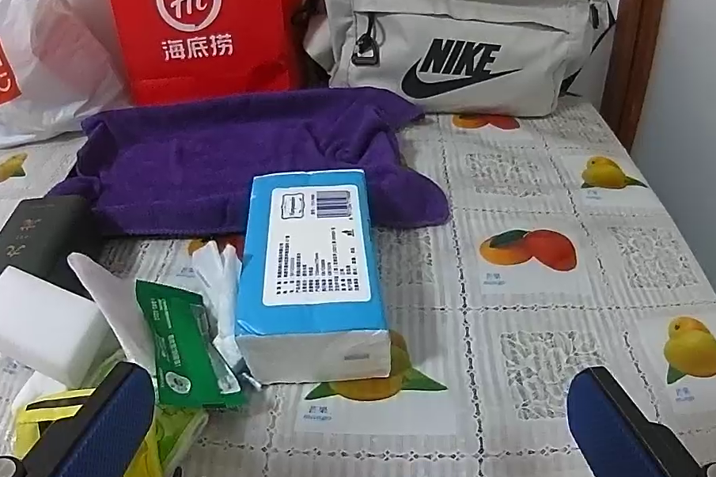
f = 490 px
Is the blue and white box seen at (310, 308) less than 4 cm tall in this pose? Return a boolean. false
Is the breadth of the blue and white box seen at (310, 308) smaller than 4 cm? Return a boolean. false
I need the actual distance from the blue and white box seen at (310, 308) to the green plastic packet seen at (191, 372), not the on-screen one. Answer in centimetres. approximately 8.4 cm
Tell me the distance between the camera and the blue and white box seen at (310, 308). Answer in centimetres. approximately 28.0 cm
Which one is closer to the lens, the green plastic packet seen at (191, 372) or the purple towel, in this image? the green plastic packet
